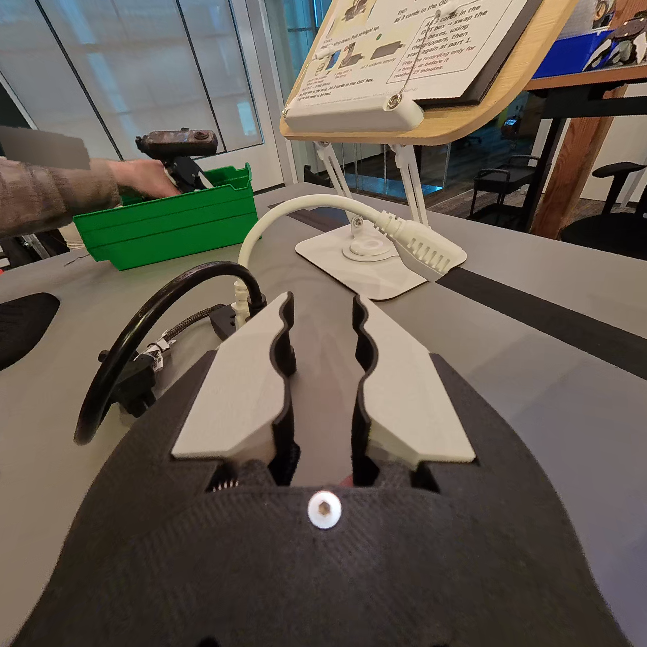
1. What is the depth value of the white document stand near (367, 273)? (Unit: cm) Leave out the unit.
35.7
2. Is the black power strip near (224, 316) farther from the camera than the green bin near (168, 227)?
Nope.
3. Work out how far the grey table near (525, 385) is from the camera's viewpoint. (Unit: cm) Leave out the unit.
20.5
